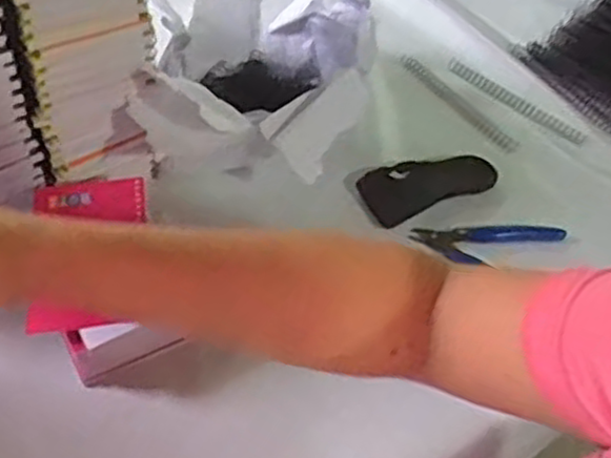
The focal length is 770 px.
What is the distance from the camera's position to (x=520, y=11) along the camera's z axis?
34.05 inches

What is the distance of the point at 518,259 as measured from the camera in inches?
24.89

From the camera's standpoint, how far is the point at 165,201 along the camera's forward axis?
2.092ft

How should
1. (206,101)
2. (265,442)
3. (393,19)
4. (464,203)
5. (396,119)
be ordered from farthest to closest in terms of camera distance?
(393,19) > (396,119) > (464,203) > (206,101) > (265,442)

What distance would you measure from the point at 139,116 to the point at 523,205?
31.9 centimetres

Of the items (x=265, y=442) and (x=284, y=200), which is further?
(x=284, y=200)

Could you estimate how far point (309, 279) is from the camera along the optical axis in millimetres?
354

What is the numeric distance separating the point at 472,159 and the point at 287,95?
18.2cm

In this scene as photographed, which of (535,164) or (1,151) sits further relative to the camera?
(535,164)

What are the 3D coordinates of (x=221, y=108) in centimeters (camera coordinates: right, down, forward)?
(-6.3, -9.0, 57.4)

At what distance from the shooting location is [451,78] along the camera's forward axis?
0.771 m

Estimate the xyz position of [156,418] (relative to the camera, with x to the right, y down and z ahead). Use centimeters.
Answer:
(-10.1, 12.8, 51.7)

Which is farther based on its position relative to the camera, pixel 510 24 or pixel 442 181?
pixel 510 24

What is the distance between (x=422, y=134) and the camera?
70.5cm

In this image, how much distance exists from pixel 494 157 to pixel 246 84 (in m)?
0.238

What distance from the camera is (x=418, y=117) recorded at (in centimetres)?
71.1

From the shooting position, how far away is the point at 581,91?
0.753 meters

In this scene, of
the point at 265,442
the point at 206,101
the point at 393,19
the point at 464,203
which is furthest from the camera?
the point at 393,19

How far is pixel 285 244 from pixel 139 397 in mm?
222

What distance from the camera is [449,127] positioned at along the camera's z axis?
71.0 cm

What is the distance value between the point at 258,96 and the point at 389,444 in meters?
0.359

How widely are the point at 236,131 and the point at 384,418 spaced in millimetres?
234

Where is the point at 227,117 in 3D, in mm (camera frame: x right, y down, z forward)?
(-58, -84, 574)
